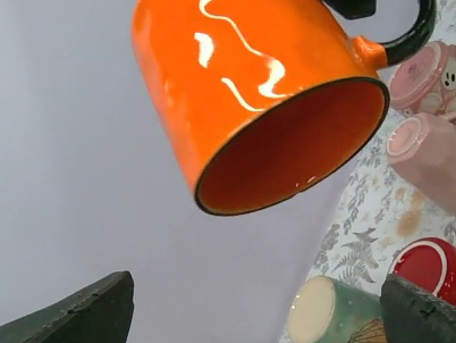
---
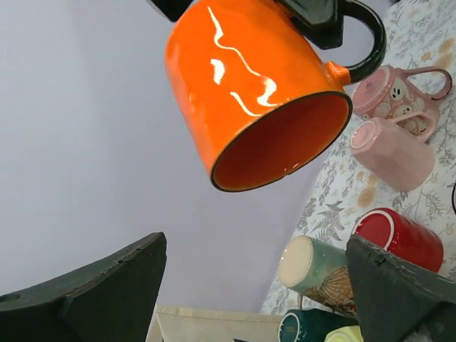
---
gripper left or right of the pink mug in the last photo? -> Left
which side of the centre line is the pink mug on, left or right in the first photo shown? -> Right
